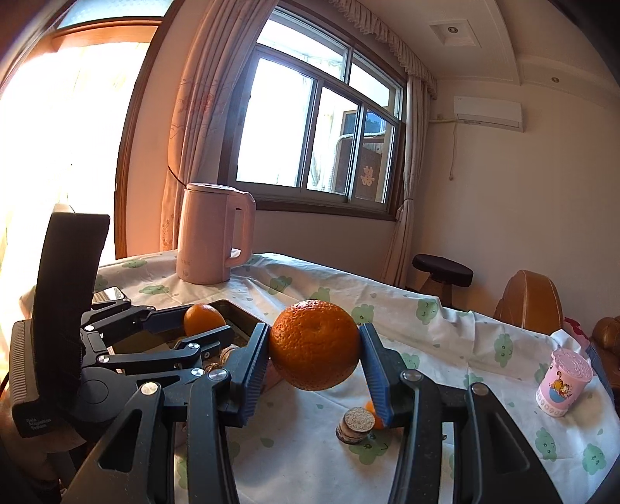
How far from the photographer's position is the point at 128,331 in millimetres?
138

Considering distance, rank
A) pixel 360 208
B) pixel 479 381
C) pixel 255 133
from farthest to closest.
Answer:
pixel 360 208 > pixel 255 133 > pixel 479 381

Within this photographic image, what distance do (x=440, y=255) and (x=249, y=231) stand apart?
234.8 cm

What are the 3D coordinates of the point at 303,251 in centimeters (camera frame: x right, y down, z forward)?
(-6.1, -11.1, 167.2)

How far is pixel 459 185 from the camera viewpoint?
204.0 centimetres

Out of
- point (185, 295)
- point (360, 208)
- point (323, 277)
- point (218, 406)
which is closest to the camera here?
point (218, 406)

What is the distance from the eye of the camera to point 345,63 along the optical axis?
56.11 inches

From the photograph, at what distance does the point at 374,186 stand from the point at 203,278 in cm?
206.6

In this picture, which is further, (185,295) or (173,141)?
(173,141)

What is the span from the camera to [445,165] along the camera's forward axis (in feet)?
6.932

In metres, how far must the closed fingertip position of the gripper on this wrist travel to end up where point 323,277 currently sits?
0.375

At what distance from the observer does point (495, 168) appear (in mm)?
1707

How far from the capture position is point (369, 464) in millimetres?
165

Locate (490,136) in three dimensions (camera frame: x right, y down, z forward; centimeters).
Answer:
(183.5, -135.1, 165.9)

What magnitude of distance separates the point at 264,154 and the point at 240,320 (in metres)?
1.293

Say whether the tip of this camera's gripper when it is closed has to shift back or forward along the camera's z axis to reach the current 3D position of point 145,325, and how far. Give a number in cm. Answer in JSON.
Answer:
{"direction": "forward", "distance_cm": 1.9}

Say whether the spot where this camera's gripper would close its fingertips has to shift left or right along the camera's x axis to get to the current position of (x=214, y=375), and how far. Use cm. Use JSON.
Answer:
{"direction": "left", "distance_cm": 3.5}

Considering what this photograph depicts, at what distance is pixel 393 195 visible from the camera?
2262 millimetres

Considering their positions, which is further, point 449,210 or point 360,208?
point 449,210

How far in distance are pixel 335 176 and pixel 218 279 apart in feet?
5.168

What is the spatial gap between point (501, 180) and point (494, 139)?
453 millimetres

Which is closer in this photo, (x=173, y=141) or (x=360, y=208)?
(x=173, y=141)

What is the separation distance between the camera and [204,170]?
3.335 feet

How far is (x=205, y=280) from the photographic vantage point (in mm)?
495

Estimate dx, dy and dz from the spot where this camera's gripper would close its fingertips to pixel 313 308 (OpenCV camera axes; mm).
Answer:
(-1, -17, -17)

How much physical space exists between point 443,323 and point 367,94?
2.286 metres

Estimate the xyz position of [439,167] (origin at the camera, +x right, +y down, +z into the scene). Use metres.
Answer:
(1.386, -1.086, 2.170)
